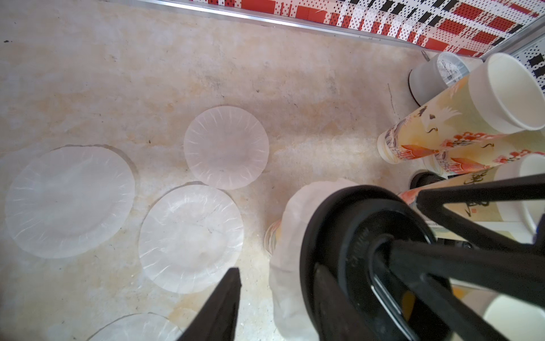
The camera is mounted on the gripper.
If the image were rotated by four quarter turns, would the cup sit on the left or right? right
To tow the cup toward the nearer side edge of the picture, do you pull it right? yes
